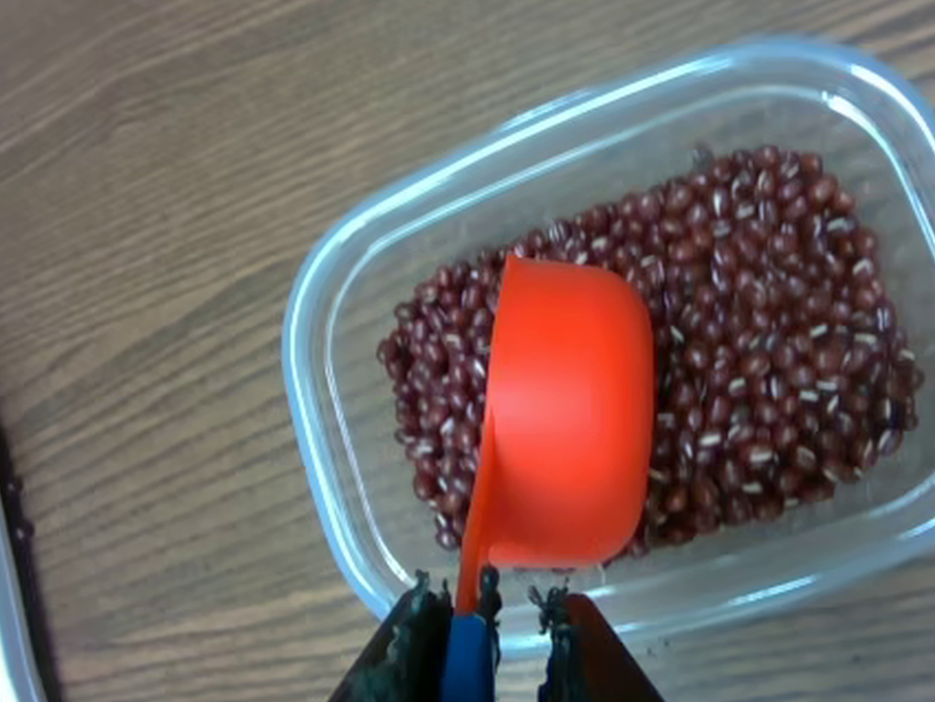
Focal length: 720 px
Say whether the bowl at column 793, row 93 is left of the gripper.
No.

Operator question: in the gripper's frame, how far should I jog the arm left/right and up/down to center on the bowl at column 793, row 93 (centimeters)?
Right 6.1 centimeters / up 6.1 centimeters.

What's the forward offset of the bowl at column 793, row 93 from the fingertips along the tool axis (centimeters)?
9.4 centimeters.

